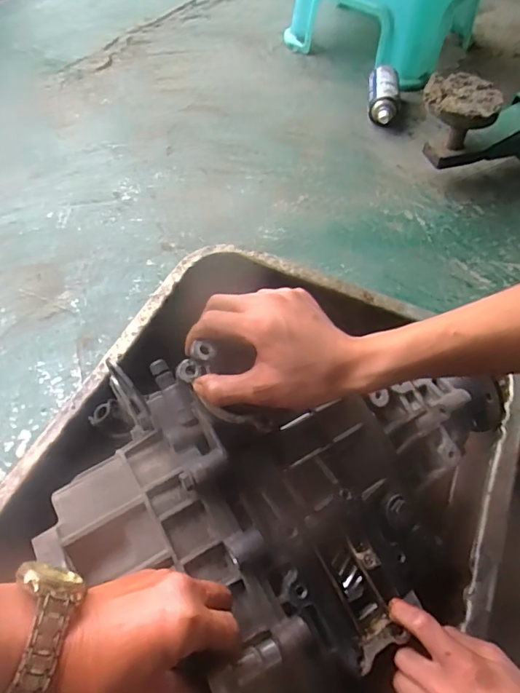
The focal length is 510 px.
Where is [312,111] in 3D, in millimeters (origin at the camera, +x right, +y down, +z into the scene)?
(109, -491, 1073)

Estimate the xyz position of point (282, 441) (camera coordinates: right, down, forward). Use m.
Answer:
(0.019, 0.080, 0.432)

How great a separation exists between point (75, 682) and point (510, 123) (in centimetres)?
96.6

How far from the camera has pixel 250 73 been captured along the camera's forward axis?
1138 mm

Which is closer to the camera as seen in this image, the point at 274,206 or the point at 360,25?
the point at 274,206

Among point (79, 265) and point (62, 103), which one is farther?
point (62, 103)

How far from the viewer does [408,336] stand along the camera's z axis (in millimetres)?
347

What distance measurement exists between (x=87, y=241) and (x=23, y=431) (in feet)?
1.101

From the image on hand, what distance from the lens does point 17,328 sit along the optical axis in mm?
713

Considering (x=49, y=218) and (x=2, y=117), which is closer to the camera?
(x=49, y=218)

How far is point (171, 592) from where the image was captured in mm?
311

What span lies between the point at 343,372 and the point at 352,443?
0.121m

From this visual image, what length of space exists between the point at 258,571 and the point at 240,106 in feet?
3.142

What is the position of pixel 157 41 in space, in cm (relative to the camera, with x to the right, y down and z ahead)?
(-23.5, -70.3, 118.3)

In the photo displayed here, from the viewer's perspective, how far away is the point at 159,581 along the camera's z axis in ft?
1.041

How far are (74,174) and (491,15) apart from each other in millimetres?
1091

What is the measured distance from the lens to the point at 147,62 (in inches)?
45.80

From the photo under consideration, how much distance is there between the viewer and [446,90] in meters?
0.814

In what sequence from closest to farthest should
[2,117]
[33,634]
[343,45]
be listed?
[33,634]
[2,117]
[343,45]

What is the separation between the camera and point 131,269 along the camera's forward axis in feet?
2.591

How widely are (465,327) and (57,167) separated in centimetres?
83.0

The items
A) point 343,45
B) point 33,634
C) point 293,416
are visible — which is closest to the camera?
point 33,634

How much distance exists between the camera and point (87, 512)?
378 millimetres
